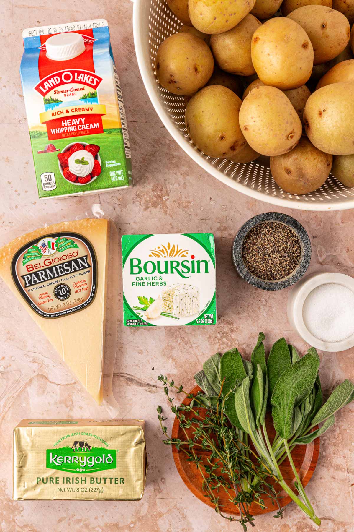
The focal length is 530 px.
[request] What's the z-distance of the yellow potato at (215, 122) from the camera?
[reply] It's about 15.4 in away.
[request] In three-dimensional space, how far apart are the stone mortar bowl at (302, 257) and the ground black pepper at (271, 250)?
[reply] Best guess: 1.1 in.
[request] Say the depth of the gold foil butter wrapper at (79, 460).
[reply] Approximately 18.9 in.
